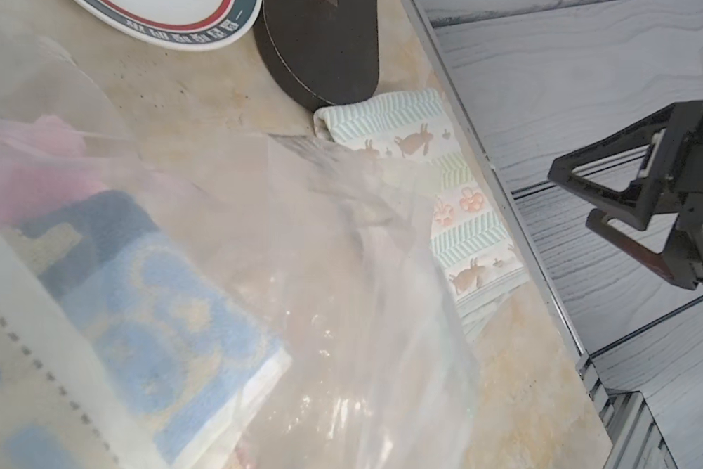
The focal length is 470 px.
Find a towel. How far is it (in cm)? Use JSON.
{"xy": [399, 128], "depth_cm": 42.4}
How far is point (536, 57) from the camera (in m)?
0.508
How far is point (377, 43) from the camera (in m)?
0.427
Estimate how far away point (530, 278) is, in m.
0.539
